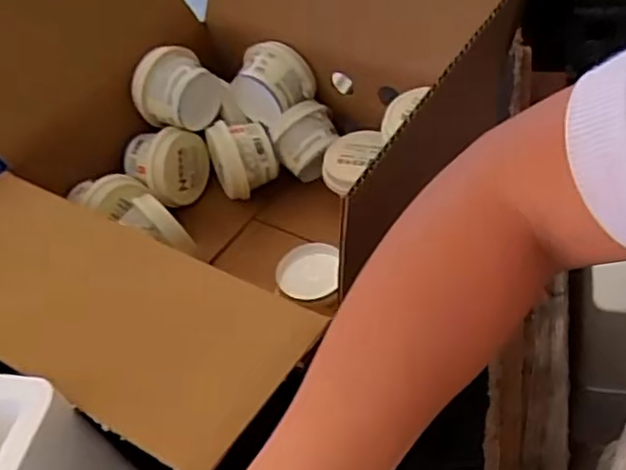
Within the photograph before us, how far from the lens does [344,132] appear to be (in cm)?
73.9

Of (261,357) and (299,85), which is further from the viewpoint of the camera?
(299,85)

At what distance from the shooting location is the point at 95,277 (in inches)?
20.42

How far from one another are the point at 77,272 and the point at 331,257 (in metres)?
0.207

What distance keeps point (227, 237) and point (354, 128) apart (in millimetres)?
185

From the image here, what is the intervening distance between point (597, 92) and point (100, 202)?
20.92 inches

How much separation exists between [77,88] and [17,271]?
0.875 feet

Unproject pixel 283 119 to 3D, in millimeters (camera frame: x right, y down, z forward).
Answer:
(-25, -122, 711)

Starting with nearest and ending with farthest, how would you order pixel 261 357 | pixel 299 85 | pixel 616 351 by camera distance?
1. pixel 261 357
2. pixel 299 85
3. pixel 616 351

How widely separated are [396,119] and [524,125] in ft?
1.001

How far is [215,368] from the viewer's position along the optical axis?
45.2cm

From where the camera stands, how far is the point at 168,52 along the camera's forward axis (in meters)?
0.713

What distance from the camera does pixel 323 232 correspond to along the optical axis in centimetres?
69.8

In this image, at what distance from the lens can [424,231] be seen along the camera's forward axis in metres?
0.302

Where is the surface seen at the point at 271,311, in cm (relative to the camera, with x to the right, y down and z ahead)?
(-2.6, 5.6, 47.9)

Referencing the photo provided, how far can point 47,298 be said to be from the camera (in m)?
0.518

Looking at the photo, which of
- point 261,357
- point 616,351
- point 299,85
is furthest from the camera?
point 616,351

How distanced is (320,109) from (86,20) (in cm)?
24.7

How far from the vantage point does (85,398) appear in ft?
1.483

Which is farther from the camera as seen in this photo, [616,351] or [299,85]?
[616,351]

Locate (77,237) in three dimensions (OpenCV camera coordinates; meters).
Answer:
(-0.181, 0.003, 0.556)

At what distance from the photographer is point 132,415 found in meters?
0.436
